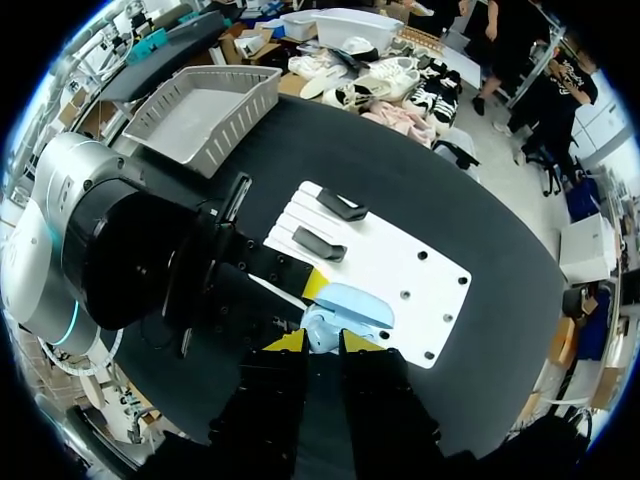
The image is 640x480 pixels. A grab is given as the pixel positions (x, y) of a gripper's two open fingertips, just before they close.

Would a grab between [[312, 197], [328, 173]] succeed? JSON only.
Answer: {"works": false, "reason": "slips"}

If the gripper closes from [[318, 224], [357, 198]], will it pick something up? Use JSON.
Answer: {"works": true}

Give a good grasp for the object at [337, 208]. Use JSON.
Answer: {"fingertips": [[332, 223], [347, 198]]}

